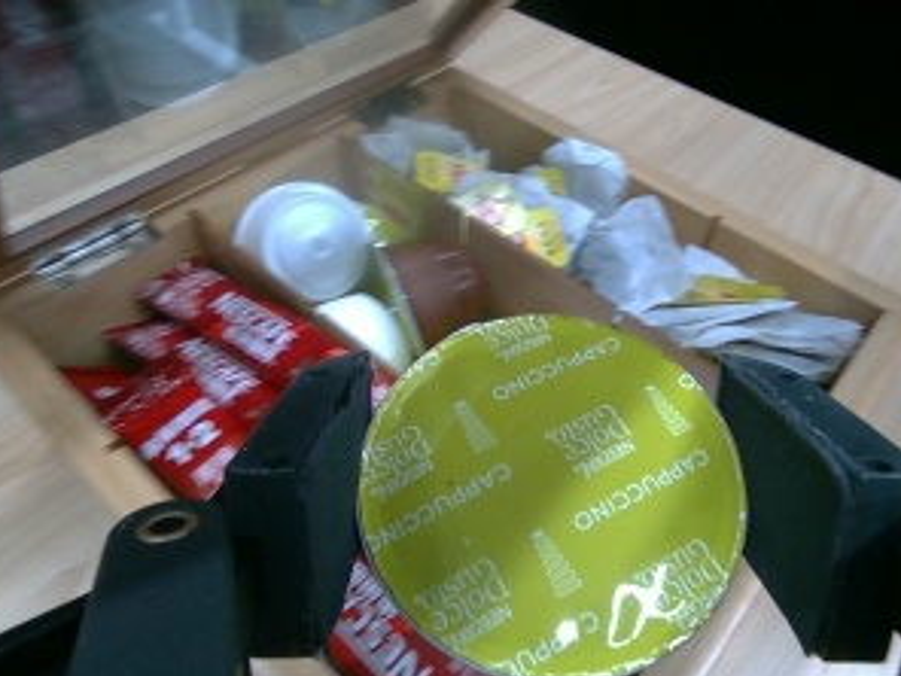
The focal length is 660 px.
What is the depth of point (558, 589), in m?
0.073
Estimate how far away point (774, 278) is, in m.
0.247
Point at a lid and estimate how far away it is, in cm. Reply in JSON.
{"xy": [552, 500], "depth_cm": 7.8}
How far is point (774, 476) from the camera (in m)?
0.079
